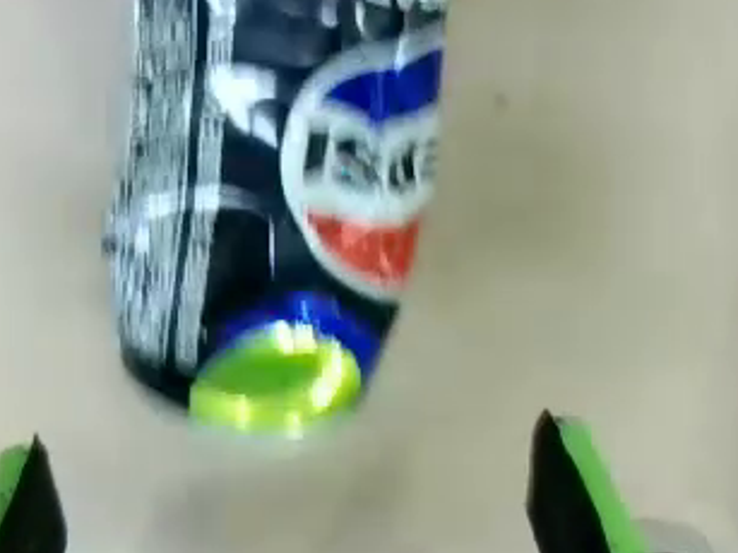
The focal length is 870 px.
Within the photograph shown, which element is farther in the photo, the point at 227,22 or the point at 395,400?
the point at 395,400

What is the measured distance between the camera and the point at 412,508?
233mm

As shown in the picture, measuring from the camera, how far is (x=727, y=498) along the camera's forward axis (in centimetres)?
24.4

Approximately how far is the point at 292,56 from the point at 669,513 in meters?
0.188

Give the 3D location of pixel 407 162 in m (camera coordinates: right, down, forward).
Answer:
(0.006, -0.018, 0.135)

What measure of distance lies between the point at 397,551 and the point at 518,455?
1.86 inches

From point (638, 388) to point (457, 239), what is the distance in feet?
0.221

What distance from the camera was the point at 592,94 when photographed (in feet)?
0.575

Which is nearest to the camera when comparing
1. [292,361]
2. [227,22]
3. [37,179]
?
[227,22]

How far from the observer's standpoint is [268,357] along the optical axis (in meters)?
0.143

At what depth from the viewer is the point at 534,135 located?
0.179m

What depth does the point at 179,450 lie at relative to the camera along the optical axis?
21.7 cm

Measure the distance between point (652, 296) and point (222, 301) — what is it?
0.363 feet

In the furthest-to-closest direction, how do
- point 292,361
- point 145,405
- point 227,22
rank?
point 145,405
point 292,361
point 227,22

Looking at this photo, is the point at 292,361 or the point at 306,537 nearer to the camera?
the point at 292,361

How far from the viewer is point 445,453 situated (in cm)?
22.3

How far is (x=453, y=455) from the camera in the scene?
0.735 ft

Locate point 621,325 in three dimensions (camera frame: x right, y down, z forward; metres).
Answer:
(0.061, 0.012, 0.206)

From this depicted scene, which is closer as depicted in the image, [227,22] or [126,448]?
[227,22]

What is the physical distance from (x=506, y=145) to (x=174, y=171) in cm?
7.7

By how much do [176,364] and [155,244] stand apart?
21 millimetres

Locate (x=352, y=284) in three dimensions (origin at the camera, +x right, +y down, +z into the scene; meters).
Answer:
(-0.003, 0.001, 0.142)

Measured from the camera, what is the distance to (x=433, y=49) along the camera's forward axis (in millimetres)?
126
